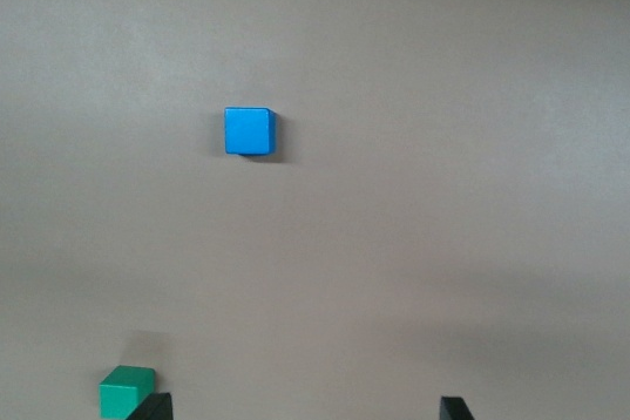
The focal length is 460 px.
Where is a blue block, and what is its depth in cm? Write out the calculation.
Pixel: (250, 126)
Edge pixels: (225, 131), (275, 131)
Size in pixels = 275 - 225 = 50 px
True size ≈ 5.4 cm
Distance from the camera = focal length × true size / size in pixels = 460 × 5.4 / 50 = 49.7 cm
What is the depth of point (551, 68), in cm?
52.3
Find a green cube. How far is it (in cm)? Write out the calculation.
Pixel: (128, 384)
Edge pixels: (99, 393), (149, 393)
Size in pixels = 149 - 99 = 50 px
True size ≈ 6.0 cm
Distance from the camera = focal length × true size / size in pixels = 460 × 6.0 / 50 = 55.2 cm
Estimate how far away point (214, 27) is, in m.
0.517
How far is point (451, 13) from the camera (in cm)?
51.2
